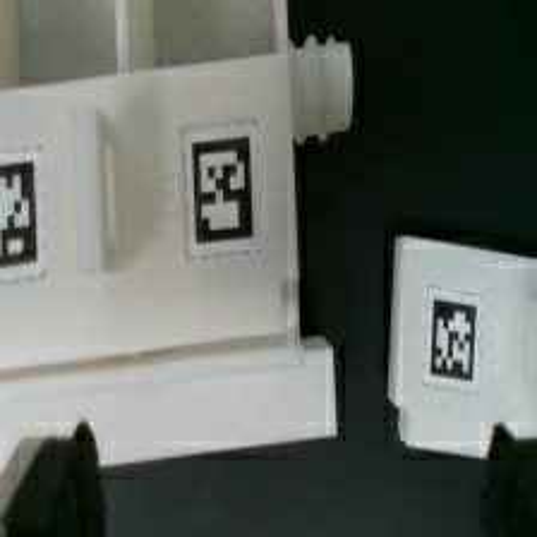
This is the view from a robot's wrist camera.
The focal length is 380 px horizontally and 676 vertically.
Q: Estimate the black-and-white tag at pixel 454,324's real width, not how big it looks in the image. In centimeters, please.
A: 2.4 cm.
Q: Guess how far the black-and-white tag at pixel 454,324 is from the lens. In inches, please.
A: 6.9 in.
